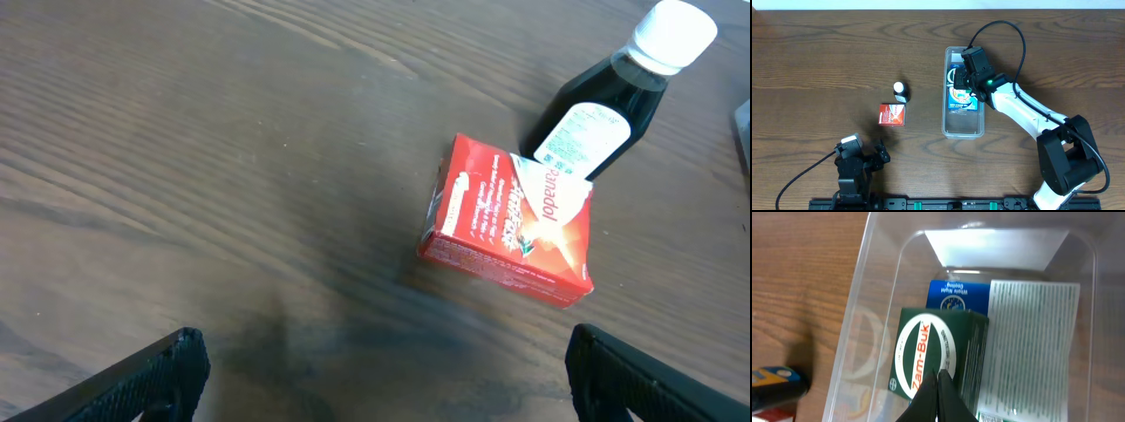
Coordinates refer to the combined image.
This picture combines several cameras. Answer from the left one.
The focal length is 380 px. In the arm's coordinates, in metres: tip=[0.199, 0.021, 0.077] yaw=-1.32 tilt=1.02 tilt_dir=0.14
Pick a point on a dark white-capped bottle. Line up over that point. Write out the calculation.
Dark white-capped bottle: pixel (610, 100)
Spot straight below the gripper: (336, 389)
Gap right in the image ≈ 0.128 m
Gap up in the image ≈ 0.136 m
Image right, in the arm's axes = (cos(yaw), sin(yaw)) = (cos(-1.32), sin(-1.32)) = (0.248, -0.969)
Image up, in the arm's axes = (-sin(yaw), cos(yaw)) = (0.969, 0.248)
Move = gap right × image right + gap up × image up = 0.128 × (0.248, -0.969) + 0.136 × (0.969, 0.248) = (0.164, -0.090) m
Target = tip + move = (0.199, 0.021) + (0.164, -0.090) = (0.363, -0.069) m
Distance to move = √(0.164² + (-0.090)²) = 0.187 m
Already lined up (within 0.02 m)? 0.187 ≥ 0.02, so no
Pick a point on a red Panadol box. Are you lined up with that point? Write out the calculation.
Red Panadol box: pixel (509, 223)
Spot straight below the gripper: (336, 389)
Gap right in the image ≈ 0.080 m
Gap up in the image ≈ 0.078 m
Image right, in the arm's axes = (cos(yaw), sin(yaw)) = (cos(-1.32), sin(-1.32)) = (0.248, -0.969)
Image up, in the arm's axes = (-sin(yaw), cos(yaw)) = (0.969, 0.248)
Move = gap right × image right + gap up × image up = 0.080 × (0.248, -0.969) + 0.078 × (0.969, 0.248) = (0.095, -0.058) m
Target = tip + move = (0.199, 0.021) + (0.095, -0.058) = (0.294, -0.037) m
Distance to move = √(0.095² + (-0.058)²) = 0.111 m
Lined up (within 0.02 m)? 0.111 ≥ 0.02, so no
